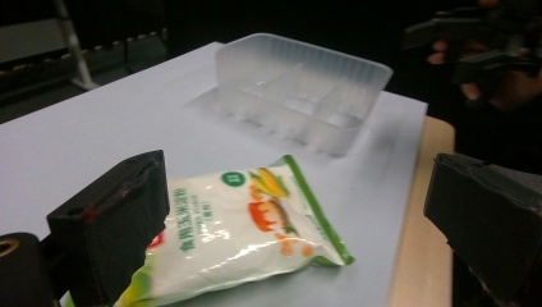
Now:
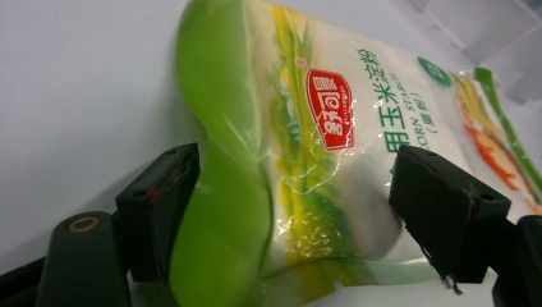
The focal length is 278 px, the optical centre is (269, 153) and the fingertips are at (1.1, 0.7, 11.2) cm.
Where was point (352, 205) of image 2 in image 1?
[156, 272]
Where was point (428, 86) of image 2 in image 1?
[221, 191]
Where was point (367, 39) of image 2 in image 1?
[184, 179]
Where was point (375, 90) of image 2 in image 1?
[177, 210]
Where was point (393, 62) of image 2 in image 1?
[196, 187]
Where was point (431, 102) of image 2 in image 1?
[218, 202]
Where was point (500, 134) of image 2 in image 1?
[288, 196]
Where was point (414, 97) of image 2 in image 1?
[203, 204]
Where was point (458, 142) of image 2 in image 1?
[229, 218]
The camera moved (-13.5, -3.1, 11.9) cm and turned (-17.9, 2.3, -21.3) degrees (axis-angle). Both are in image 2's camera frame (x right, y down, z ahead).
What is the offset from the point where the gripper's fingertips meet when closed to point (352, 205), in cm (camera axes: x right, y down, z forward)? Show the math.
Match in image 1: (156, 272)
Lens distortion: small
With the camera's turn undone = (156, 272) rotated by (17.9, -2.3, 21.3) degrees = (131, 134)
Shift in x = 131 - 352 = -221 px
Pixels from centre = 131 - 269 = -138 px
Depth = (focal length * move right - pixels from centre * move ahead) / shift = (278 * (-13.5) - (-138) * 11.9) / (-221) = (-3753 - (-1642.2)) / (-221) = -2110.8 / (-221) = 9.6 cm
Right of the camera = (x - centre x) * depth / focal length = (352 - 269) * 9.6 / 278 = 2.9 cm
Down from the camera = (y - centre y) * depth / focal length = (205 - 153) * 9.6 / 278 = 1.8 cm
From the fingertips = (right, down, depth) - fingertips = (2.9, 1.8, 9.6) - (1.1, 0.7, 11.2) = (1.8, 1.1, -1.6) cm
Between the fingers? yes
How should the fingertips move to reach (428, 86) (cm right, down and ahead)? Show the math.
Match in image 1: (221, 191)
Lens distortion: small
With the camera's turn undone = (221, 191) rotated by (17.9, -2.3, 21.3) degrees = (214, 82)
Shift in x = 214 - 428 = -214 px
Pixels from centre = 214 - 269 = -55 px
Depth = (focal length * move right - pixels from centre * move ahead) / shift = (278 * (-13.5) - (-55) * 11.9) / (-214) = (-3753 - (-654.5)) / (-214) = -3098.5 / (-214) = 14.5 cm
Right of the camera = (x - centre x) * depth / focal length = (428 - 269) * 14.5 / 278 = 8.3 cm
Down from the camera = (y - centre y) * depth / focal length = (86 - 153) * 14.5 / 278 = -3.5 cm
From the fingertips = (right, down, depth) - fingertips = (8.3, -3.5, 14.5) - (1.1, 0.7, 11.2) = (7.2, -4.2, 3.3) cm
Between the fingers? no
